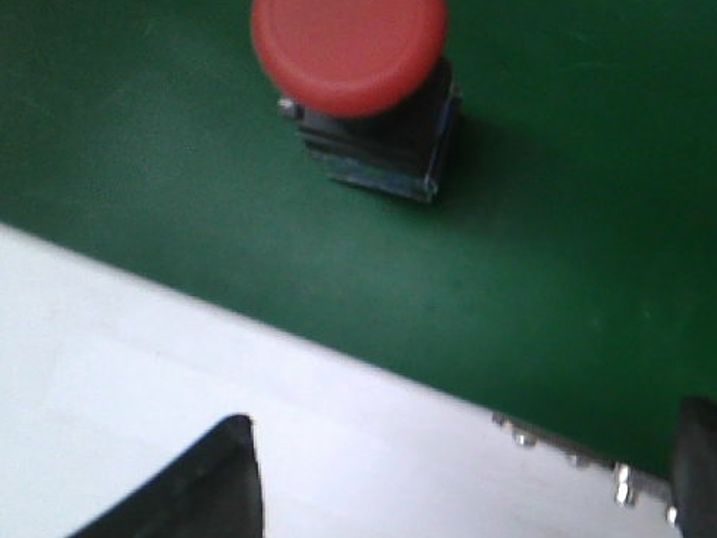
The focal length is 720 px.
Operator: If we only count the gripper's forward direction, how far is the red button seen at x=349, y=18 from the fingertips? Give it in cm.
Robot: 5 centimeters.
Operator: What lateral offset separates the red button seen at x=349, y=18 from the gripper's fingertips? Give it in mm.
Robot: Left 24 millimeters.
